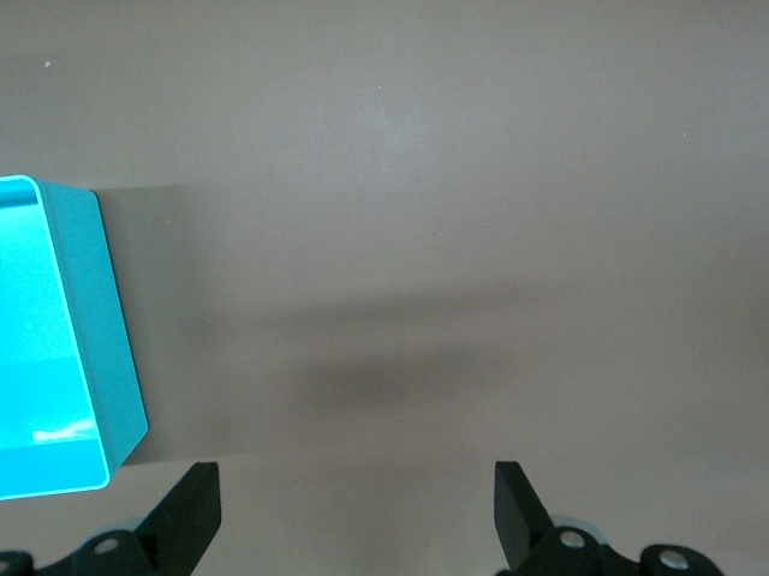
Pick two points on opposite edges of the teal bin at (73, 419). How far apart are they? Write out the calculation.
Actual size ≈ 31.9 cm
Edge pixels: (73, 189), (73, 491)
Apparent size = 491 − 189 = 302 px
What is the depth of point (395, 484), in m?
0.60
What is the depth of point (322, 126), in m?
0.51
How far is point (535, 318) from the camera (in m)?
0.55
